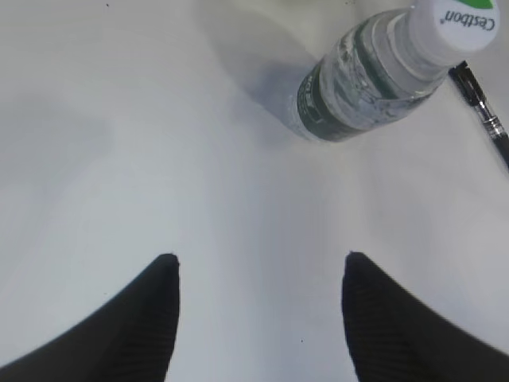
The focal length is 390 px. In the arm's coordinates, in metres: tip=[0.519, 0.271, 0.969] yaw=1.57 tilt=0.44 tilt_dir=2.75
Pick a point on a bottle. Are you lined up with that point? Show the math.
Bottle: pixel (374, 72)
Going straight down, the gripper lands at: (216, 227)
Error right in the picture ≈ 0.067 m
Error up in the picture ≈ 0.087 m
Picture right, in the arm's axes = (cos(yaw), sin(yaw)) = (cos(1.57), sin(1.57)) = (0.001, 1.000)
Picture up, in the arm's axes = (-sin(yaw), cos(yaw)) = (-1.000, 0.001)
Move = error right × picture right + error up × picture up = 0.067 × (0.001, 1.000) + 0.087 × (-1.000, 0.001) = (-0.087, 0.067) m
New position = tip + move = (0.519, 0.271) + (-0.087, 0.067) = (0.432, 0.338) m
Distance to move = √((-0.087)² + 0.067²) = 0.110 m
Lined up (within 0.02 m)? 0.110 ≥ 0.02, so no
